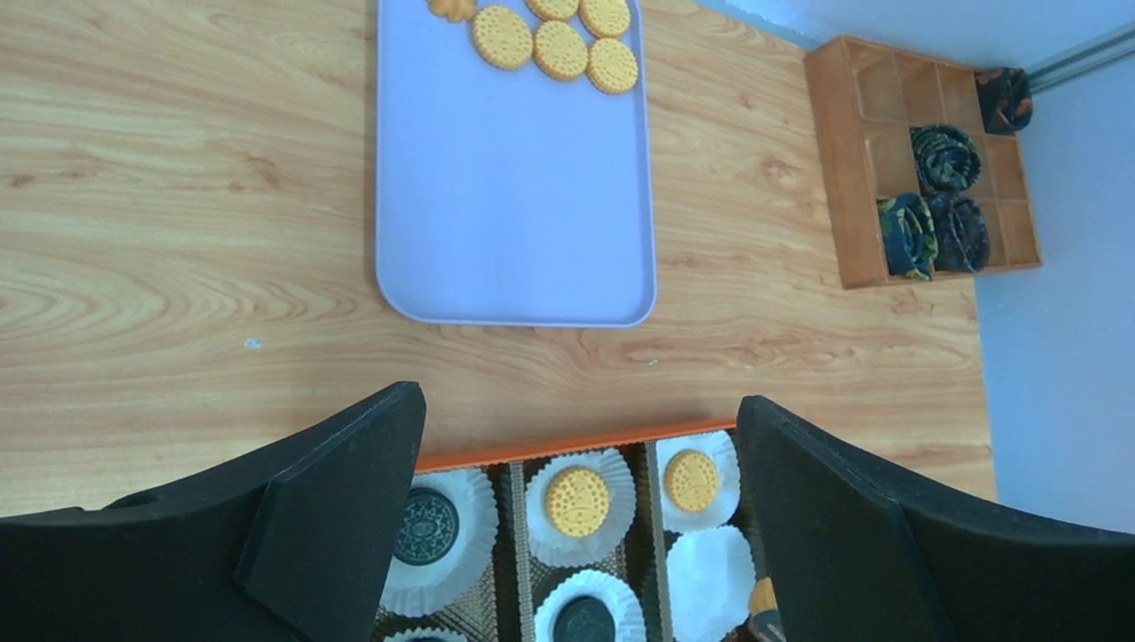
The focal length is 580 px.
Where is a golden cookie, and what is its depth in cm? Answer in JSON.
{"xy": [577, 498], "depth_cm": 41.2}
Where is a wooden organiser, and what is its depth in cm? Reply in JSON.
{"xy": [885, 90], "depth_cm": 64.4}
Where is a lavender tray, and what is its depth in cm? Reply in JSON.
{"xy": [514, 237], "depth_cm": 42.8}
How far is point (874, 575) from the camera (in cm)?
7.8
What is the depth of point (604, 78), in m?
0.475
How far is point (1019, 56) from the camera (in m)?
0.703
